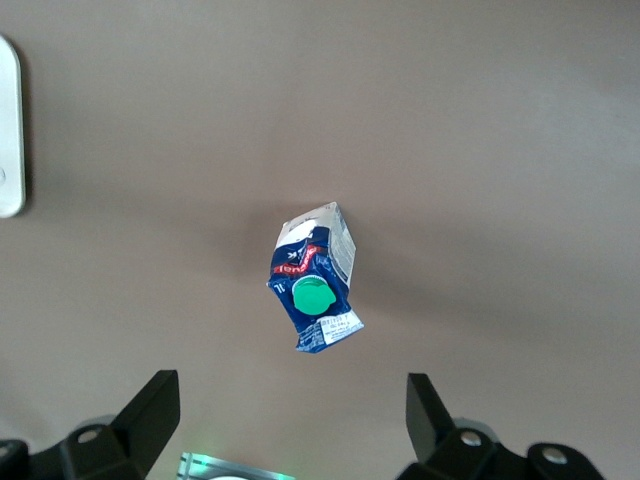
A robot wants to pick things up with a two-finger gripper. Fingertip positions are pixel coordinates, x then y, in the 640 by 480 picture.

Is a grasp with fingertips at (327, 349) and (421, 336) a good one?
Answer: No

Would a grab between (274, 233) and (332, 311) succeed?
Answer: No

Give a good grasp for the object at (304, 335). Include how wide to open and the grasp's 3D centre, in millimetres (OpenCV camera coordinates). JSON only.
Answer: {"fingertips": [[270, 306], [359, 264]], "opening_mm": 89, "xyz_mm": [-8, 39, 343]}

